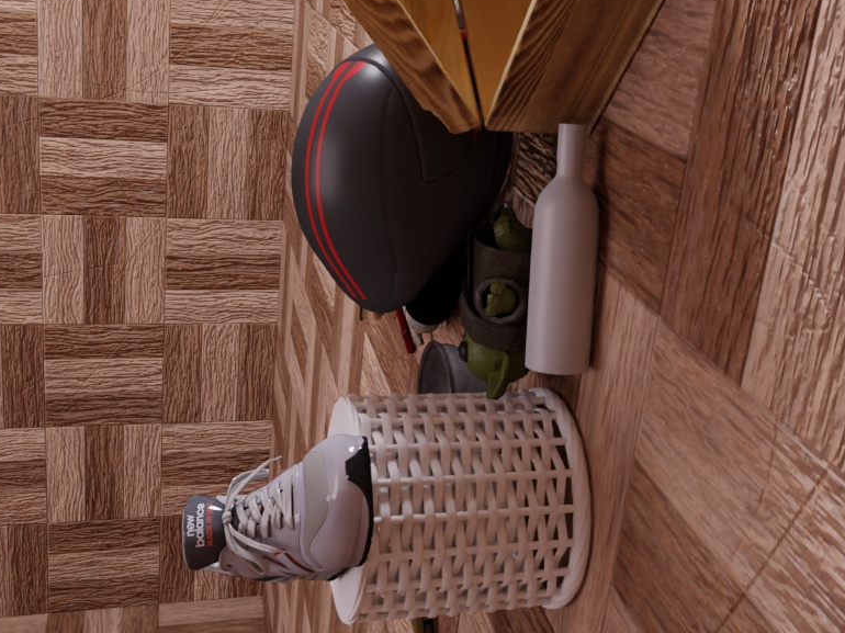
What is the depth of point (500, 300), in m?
0.843
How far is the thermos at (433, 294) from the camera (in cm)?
115.3
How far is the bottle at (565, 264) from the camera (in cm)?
80.1
